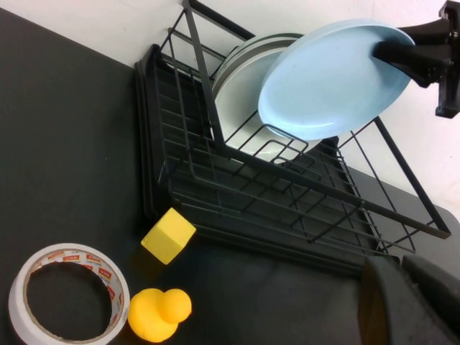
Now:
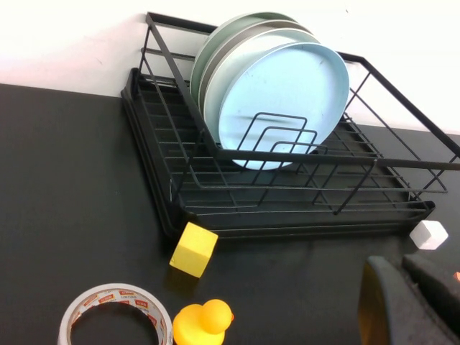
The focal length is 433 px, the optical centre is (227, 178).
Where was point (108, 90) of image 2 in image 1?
[123, 57]
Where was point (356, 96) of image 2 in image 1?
[353, 138]
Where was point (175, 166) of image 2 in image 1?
[172, 151]
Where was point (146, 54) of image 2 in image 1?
[173, 36]
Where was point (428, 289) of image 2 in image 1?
on the gripper
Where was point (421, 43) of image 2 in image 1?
[427, 108]
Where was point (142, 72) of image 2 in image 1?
[163, 51]
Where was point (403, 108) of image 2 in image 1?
[392, 164]
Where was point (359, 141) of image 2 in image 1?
[344, 181]
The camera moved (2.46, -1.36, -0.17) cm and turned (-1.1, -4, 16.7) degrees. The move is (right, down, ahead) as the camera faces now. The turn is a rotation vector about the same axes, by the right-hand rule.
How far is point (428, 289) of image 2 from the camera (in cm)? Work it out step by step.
In image 1: it moves with the camera, so can't triangulate
Depth ≈ 9.6 cm
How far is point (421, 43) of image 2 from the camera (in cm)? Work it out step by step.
In image 1: (427, 108)
Lens distortion: small
Corrected for the turn = (427, 108) rotated by (1.1, 4, -16.7) degrees = (434, 36)
Disparity in x = 434 - 421 = 13 px
Pixels from centre = 434 - 227 = 207 px
Depth = (focal length × move right - pixels from centre × move ahead) / disparity = (433 × 2.46 - 207 × (-0.17)) / 13 = (1065.18 - (-35.19)) / 13 = 1100.37 / 13 = 84.6 cm
